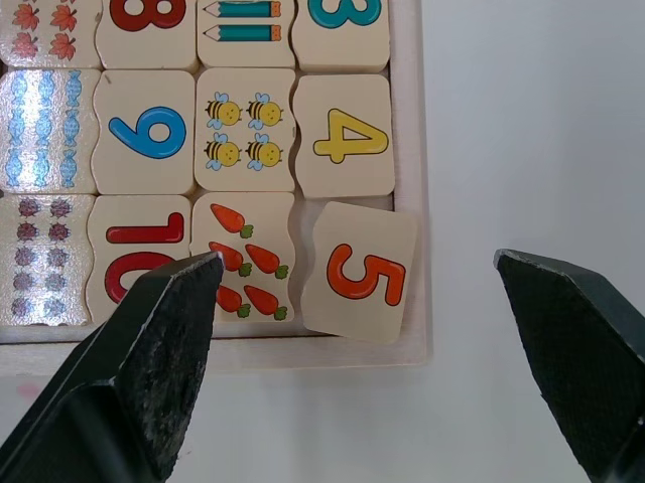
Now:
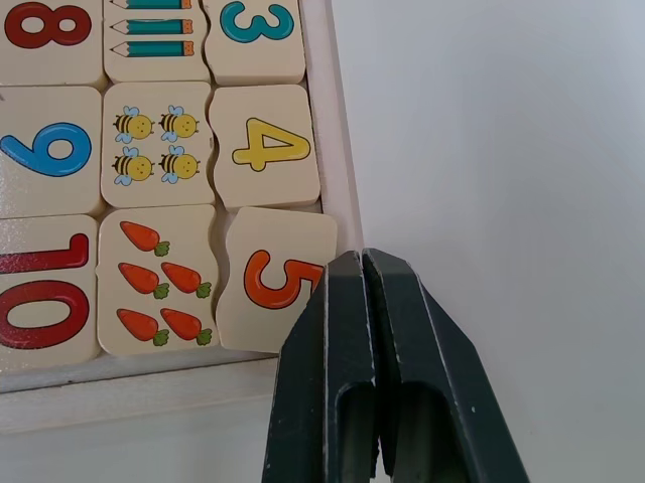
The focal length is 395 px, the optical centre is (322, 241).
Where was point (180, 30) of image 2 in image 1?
[269, 13]
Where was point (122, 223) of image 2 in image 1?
[212, 206]
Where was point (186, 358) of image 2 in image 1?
[263, 329]
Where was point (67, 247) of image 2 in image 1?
[165, 223]
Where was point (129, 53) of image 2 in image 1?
[220, 37]
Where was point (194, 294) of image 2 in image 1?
[273, 274]
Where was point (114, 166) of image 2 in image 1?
[206, 151]
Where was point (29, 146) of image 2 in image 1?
[133, 128]
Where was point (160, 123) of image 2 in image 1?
[248, 110]
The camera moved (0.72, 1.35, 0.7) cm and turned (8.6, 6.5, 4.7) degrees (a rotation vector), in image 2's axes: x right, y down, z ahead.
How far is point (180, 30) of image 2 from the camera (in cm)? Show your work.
In image 1: (269, 13)
Lens distortion: small
Without the rotation = (269, 13) rotated by (-8.6, -6.5, -4.7) degrees = (212, 88)
Shift in y = 88 − 30 = 58 px
Pixels from centre = 88 − 241 = -153 px
Depth = (focal length × move down − pixels from centre × move ahead) / shift = (395 × 1.35 − (-153) × 0.7) / 58 = (533.25 − (-107.1)) / 58 = 640.35 / 58 = 11.0 cm
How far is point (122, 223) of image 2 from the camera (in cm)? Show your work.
In image 1: (212, 206)
Lens distortion: small
Without the rotation = (212, 206) rotated by (-8.6, -6.5, -4.7) degrees = (162, 277)
Shift in y = 277 − 223 = 54 px
Pixels from centre = 277 − 241 = 36 px
Depth = (focal length × move down − pixels from centre × move ahead) / shift = (395 × 1.35 − 36 × 0.7) / 54 = (533.25 − 25.2) / 54 = 508.05 / 54 = 9.4 cm
